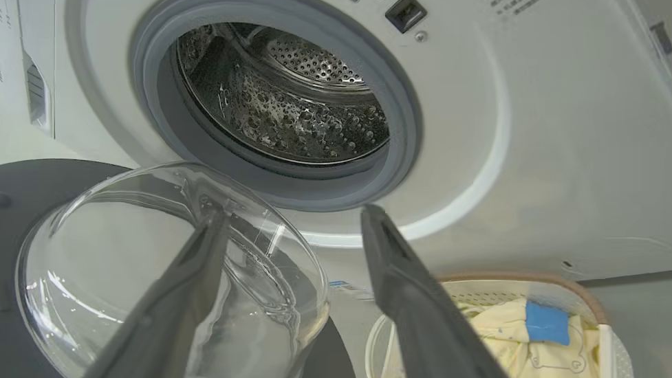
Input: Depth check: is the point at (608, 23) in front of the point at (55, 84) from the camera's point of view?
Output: Yes.
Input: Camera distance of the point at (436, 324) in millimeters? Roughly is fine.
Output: Approximately 75 millimeters.
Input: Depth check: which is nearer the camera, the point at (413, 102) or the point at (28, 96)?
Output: The point at (413, 102).
